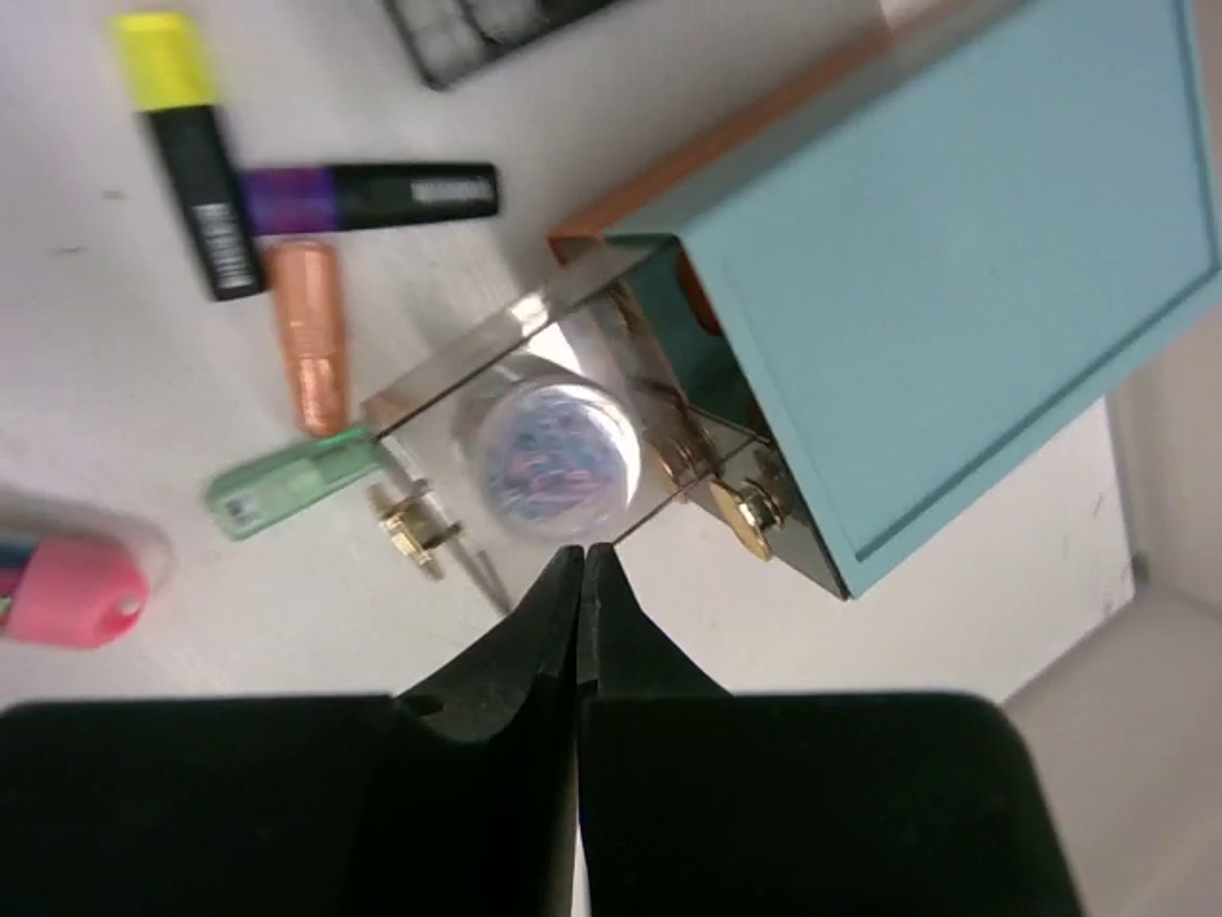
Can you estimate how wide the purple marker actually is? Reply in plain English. Close to 2.5 centimeters.
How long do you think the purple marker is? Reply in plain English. Roughly 10.2 centimeters at its longest.
